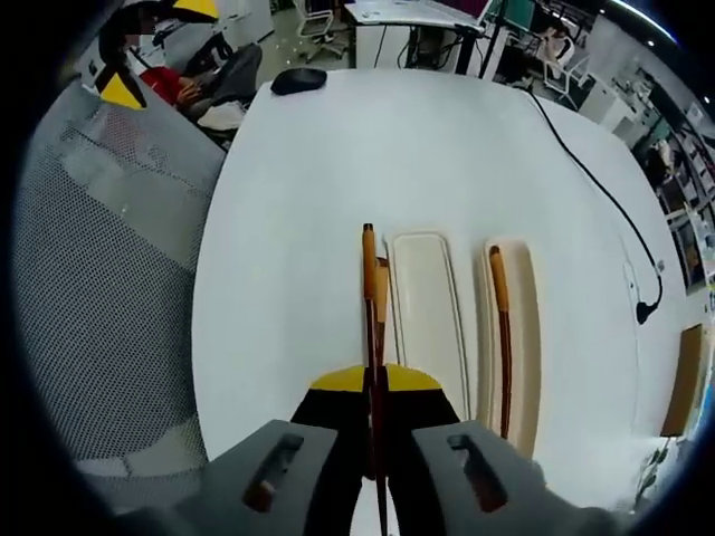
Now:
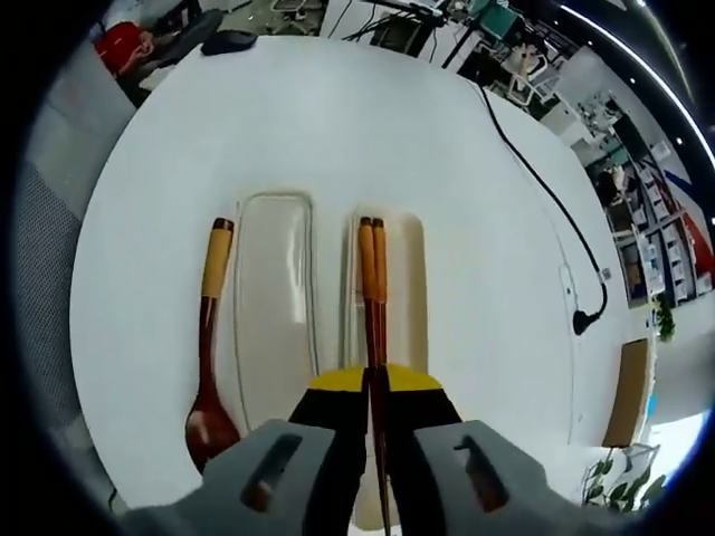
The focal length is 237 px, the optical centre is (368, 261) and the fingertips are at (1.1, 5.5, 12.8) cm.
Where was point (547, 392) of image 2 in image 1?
[617, 380]
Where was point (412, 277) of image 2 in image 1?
[525, 295]
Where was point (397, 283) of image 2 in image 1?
[514, 300]
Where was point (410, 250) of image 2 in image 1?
[523, 272]
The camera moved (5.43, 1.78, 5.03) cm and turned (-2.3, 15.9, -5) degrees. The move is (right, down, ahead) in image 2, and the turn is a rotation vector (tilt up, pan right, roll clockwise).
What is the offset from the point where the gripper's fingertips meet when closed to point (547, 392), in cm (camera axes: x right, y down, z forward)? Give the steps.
Same point in image 1: (617, 380)
Lens distortion: too large to triangulate
Depth ≈ 19.3 cm
Right of the camera ≈ 21.9 cm
Down from the camera ≈ 16.0 cm
From the fingertips = (right, down, depth) - fingertips = (21.9, 16.0, 19.3) - (1.1, 5.5, 12.8) = (20.8, 10.5, 6.5) cm
Between the fingers? no
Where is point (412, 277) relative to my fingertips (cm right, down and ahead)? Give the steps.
Same point in image 1: (525, 295)
Lens distortion: too large to triangulate
Depth ≈ 15.9 cm
Right of the camera = (x - centre x) × depth / focal length = (412 - 368) × 15.9 / 237 = 3.0 cm
Down from the camera = (y - centre y) × depth / focal length = (277 - 261) × 15.9 / 237 = 1.1 cm
From the fingertips = (right, down, depth) - fingertips = (3.0, 1.1, 15.9) - (1.1, 5.5, 12.8) = (1.9, -4.4, 3.1) cm
Between the fingers? no
